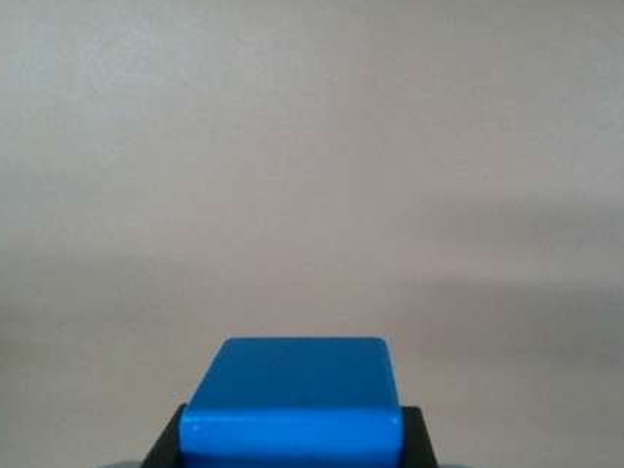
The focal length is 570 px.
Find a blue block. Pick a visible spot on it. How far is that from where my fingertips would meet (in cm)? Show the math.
Where the fingertips would meet: at (304, 437), depth ≈ 16.4 cm
Blue block: at (294, 420), depth ≈ 12.9 cm
Ahead = object depth − fingertip depth = 12.9 − 16.4 = -3.5 cm
Right of the fingertips ≈ 0.0 cm
Down from the fingertips ≈ -1.7 cm
Distance = √(ahead² + right² + down²) = √((-3.5)² + 0.0² + (-1.7)²) = 3.9 cm
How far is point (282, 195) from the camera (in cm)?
41.2
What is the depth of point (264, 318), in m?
0.430
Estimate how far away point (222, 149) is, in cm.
40.8
